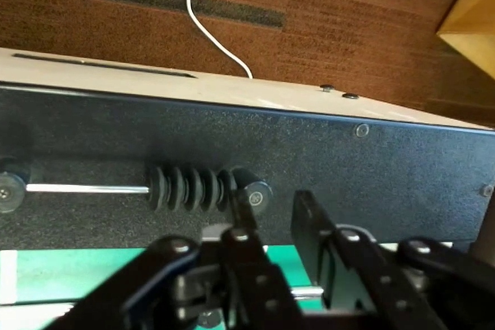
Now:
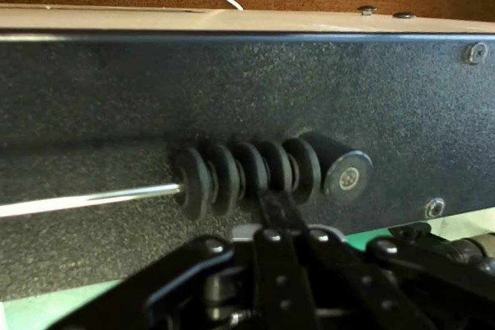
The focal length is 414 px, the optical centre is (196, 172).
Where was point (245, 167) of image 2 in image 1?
[190, 183]
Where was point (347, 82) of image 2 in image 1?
[267, 139]
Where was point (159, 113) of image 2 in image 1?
[141, 144]
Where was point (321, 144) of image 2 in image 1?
[244, 176]
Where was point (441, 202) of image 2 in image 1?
hidden
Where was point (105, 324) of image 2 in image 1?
on the gripper
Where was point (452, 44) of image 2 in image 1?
[343, 123]
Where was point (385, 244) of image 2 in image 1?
on the gripper
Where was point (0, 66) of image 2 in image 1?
[54, 107]
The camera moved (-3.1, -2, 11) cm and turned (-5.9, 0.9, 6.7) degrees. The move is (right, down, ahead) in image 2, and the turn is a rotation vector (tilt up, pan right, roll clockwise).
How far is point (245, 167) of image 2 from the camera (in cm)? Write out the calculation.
Match in image 1: (190, 183)
Lens distortion: small
With the camera's turn undone = (190, 183) rotated by (5.9, -0.9, -6.7) degrees = (182, 141)
Shift in x = 182 − 245 = -63 px
Pixels from centre = 182 − 196 = -14 px
Depth = (focal length × move right − pixels from centre × move ahead) ÷ shift = (414 × (-3.1) − (-14) × 11) ÷ (-63) = (-1283.4 − (-154)) ÷ (-63) = -1129.4 ÷ (-63) = 17.9 cm
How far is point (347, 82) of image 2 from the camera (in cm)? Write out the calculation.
Match in image 1: (267, 139)
Lens distortion: small
With the camera's turn undone = (267, 139) rotated by (5.9, -0.9, -6.7) degrees = (254, 88)
Shift in x = 254 − 347 = -93 px
Pixels from centre = 254 − 196 = 58 px
Depth = (focal length × move right − pixels from centre × move ahead) ÷ shift = (414 × (-3.1) − 58 × 11) ÷ (-93) = (-1283.4 − 638) ÷ (-93) = -1921.4 ÷ (-93) = 20.7 cm
